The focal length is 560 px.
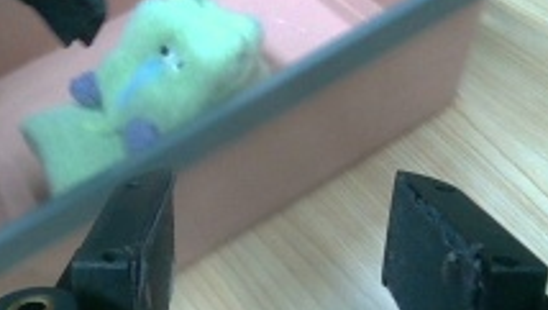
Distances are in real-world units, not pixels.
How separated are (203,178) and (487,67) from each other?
16.8 centimetres

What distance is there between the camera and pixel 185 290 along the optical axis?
0.234 meters

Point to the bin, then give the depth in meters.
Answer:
[403, 44], 0.199 meters

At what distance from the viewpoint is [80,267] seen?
69 millimetres

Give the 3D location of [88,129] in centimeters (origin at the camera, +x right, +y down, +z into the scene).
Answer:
(-8.3, -1.1, 24.3)

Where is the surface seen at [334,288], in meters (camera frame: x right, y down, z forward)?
(0.024, 0.055, 0.228)

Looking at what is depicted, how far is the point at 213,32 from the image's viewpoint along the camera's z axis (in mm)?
240

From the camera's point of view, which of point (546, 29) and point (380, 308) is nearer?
point (380, 308)

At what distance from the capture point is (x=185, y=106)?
23.4 centimetres

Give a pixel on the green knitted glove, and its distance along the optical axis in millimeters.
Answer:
(152, 83), 238 millimeters

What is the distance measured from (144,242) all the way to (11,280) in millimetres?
115

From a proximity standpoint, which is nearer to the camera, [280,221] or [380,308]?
[380,308]

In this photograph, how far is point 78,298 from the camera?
0.069 metres

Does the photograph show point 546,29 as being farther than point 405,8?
Yes

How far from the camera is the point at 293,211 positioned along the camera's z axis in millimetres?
251

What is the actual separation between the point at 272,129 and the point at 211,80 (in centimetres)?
4.9

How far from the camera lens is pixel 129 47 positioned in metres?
0.249

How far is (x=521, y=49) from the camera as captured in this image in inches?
11.57

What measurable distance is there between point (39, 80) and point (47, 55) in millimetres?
20
